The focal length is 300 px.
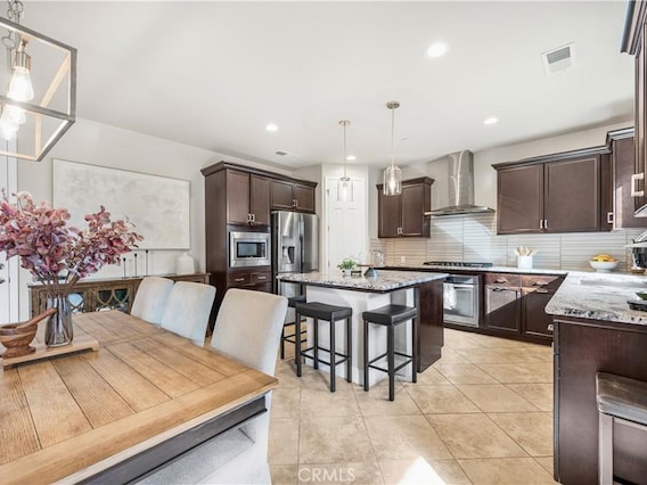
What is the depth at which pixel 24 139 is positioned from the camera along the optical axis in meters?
2.93

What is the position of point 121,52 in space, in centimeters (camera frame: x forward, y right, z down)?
(217, -151, -142)

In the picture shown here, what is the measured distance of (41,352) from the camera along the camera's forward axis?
4.10 ft

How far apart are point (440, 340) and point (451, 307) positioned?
123 cm

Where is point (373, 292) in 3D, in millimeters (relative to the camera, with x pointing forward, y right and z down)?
(2507, 406, 410)

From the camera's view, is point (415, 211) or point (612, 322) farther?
point (415, 211)

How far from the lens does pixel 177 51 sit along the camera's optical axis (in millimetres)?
2179

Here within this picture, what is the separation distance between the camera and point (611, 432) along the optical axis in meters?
1.26

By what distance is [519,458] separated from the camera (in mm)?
1799

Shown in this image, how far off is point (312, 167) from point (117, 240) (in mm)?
4359

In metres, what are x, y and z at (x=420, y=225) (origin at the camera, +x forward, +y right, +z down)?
(5.13, 1.63, -0.28)

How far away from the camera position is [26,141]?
2.95 meters

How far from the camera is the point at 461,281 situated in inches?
166

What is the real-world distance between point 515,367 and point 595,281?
1.08 m

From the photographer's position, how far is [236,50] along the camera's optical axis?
7.17 ft

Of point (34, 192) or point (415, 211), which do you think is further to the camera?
point (415, 211)

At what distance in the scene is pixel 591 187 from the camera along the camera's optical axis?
370 centimetres

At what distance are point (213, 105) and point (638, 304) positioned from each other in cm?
349

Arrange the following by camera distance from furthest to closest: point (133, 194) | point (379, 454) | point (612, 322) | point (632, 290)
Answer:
point (133, 194), point (632, 290), point (379, 454), point (612, 322)

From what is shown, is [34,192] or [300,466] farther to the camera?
[34,192]

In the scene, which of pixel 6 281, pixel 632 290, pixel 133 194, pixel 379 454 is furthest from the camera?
pixel 133 194

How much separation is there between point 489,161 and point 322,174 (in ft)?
8.52

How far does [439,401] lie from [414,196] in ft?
11.5
